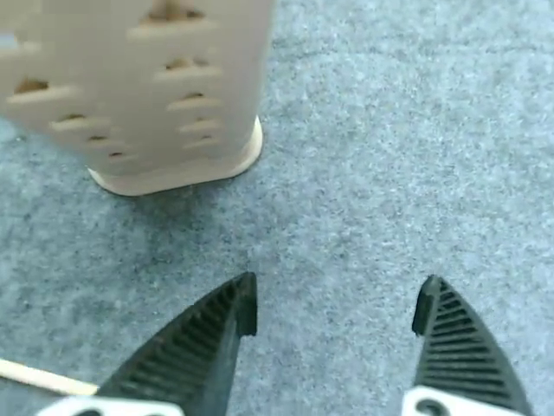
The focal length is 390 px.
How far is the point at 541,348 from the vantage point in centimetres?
17.4

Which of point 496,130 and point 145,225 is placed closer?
point 145,225

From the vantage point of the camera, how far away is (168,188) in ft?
0.54

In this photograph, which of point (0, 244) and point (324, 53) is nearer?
point (0, 244)

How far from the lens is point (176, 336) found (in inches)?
3.72

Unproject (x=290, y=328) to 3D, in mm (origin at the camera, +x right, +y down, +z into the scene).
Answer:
(2, 50, 162)

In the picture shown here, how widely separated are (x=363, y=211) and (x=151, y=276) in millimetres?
93

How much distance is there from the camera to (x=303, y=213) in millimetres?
169

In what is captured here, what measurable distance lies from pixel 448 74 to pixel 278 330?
0.14m

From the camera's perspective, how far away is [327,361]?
16.3 centimetres

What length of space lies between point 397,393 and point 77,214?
15.1cm

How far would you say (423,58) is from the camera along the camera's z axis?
0.19m

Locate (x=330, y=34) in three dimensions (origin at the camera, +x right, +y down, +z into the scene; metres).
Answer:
(0.020, -0.081, 0.183)

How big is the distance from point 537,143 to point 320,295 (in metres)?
0.13

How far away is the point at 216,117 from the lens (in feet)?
0.39

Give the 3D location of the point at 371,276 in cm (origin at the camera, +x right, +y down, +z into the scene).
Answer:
(3.7, 3.0, 16.9)

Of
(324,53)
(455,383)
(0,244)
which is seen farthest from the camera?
(324,53)

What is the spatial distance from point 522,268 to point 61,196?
20.1 centimetres

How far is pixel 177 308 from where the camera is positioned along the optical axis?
0.16m

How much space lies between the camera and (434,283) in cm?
11.6

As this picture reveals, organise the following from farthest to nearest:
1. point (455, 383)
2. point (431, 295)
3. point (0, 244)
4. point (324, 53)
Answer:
point (324, 53) > point (0, 244) > point (431, 295) > point (455, 383)

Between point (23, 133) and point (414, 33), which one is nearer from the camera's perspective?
point (23, 133)

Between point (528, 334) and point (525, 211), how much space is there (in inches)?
2.20
